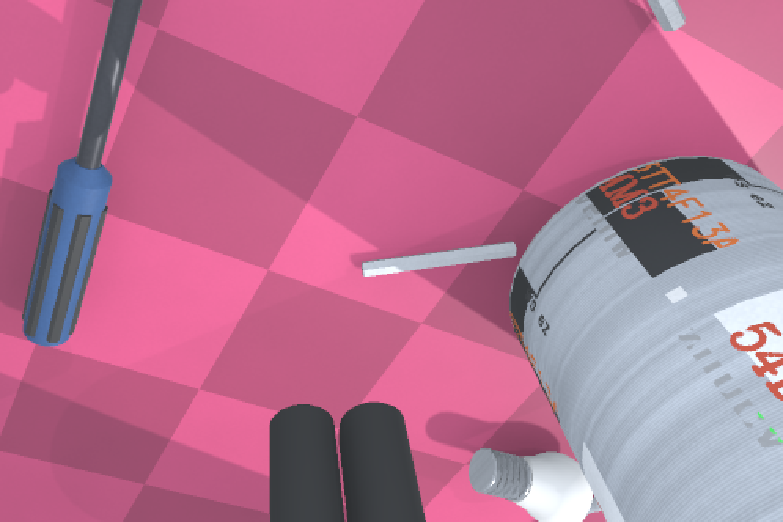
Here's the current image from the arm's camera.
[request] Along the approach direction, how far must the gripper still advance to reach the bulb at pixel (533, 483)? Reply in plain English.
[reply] Depth-wise, along the approach, the bulb at pixel (533, 483) lies in front of the fingers by 4.7 cm.
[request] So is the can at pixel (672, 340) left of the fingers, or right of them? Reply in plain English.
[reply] Relative to the end effector, the can at pixel (672, 340) falls on the right.
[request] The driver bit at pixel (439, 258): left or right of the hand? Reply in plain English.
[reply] The driver bit at pixel (439, 258) is positioned to the gripper's right.
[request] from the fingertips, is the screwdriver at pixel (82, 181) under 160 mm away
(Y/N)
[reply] Y
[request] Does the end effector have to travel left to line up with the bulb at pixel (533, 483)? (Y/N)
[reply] N
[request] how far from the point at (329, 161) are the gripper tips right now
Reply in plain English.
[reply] The separation between the fingertips and the point at (329, 161) measures 6.5 cm.
